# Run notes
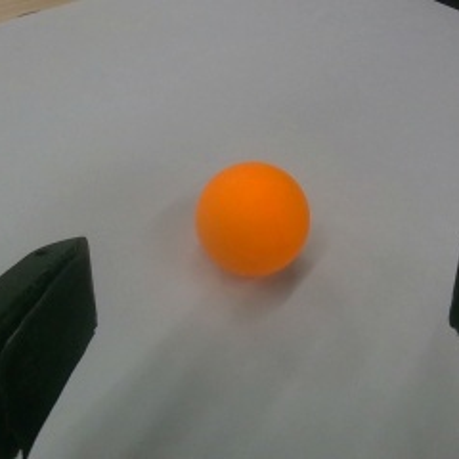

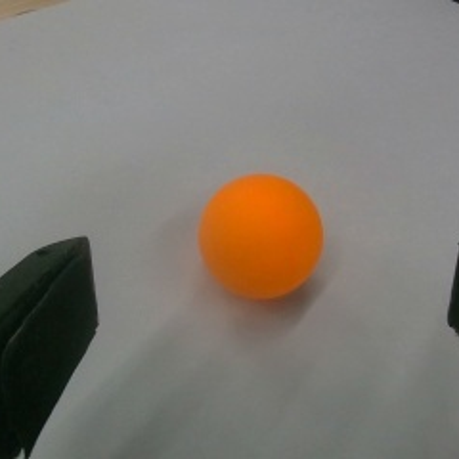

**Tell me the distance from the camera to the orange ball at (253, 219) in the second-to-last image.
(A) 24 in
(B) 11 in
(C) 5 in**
(C) 5 in

